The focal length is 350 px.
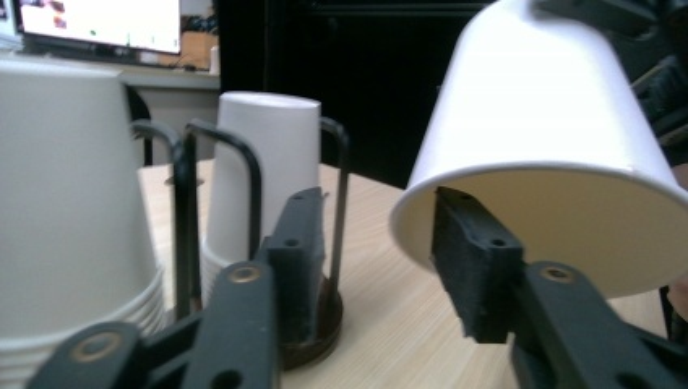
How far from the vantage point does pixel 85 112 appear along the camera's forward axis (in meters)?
0.118

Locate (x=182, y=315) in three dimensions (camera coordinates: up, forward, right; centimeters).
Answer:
(-5.1, 14.9, -6.9)

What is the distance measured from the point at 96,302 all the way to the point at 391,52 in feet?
3.934

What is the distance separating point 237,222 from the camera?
18.9cm

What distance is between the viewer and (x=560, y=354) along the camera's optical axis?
53 millimetres

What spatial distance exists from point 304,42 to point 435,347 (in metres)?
1.364

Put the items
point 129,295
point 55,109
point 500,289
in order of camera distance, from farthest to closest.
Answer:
1. point 129,295
2. point 55,109
3. point 500,289

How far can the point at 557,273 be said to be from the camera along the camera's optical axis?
7.0 centimetres

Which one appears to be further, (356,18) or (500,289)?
(356,18)

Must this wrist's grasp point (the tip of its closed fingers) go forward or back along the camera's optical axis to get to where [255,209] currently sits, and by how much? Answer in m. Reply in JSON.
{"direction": "forward", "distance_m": 0.052}

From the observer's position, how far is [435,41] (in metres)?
1.092

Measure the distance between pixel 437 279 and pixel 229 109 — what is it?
22.8cm

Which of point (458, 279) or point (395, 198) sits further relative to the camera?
point (395, 198)

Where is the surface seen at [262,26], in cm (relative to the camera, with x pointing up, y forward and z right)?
(65.6, 136.5, -32.1)

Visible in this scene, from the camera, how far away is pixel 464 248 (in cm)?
8.0

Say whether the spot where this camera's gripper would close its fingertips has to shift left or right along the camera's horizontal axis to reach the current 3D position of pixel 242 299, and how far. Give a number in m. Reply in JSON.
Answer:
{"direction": "left", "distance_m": 0.028}

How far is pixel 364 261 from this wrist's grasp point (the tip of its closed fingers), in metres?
0.223

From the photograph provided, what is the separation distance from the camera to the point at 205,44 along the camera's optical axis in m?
1.860

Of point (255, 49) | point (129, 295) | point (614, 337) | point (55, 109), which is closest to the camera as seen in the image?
point (614, 337)

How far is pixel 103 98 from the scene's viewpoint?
0.405ft

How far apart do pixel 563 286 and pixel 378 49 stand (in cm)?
125.6

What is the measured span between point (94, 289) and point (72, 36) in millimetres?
1783

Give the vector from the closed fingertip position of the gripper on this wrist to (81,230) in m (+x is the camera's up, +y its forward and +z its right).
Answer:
(-0.005, 0.010, -0.103)

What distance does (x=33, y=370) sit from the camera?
12.4 cm

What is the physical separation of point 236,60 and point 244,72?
0.166 ft

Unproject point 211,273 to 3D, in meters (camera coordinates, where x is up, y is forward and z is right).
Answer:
(-0.045, 0.202, -0.076)
